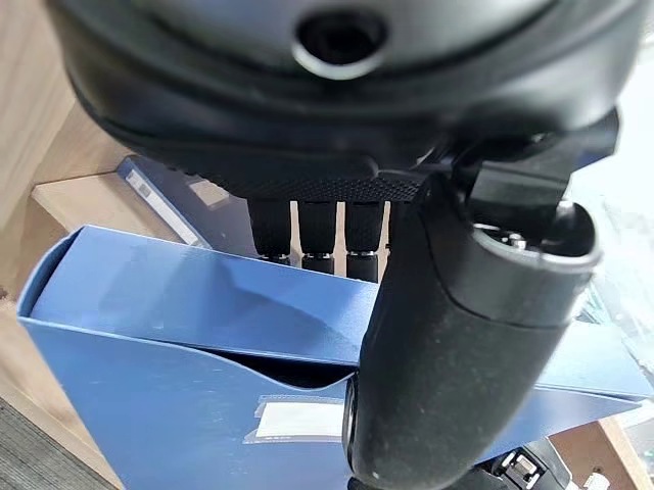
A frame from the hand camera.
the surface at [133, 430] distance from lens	14.1 centimetres
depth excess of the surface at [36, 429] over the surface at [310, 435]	39.5 centimetres
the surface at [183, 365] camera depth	10.7 centimetres
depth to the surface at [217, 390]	11.7 centimetres
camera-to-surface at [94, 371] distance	10.7 centimetres
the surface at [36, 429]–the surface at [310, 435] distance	69.7 centimetres
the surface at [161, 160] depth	6.7 centimetres
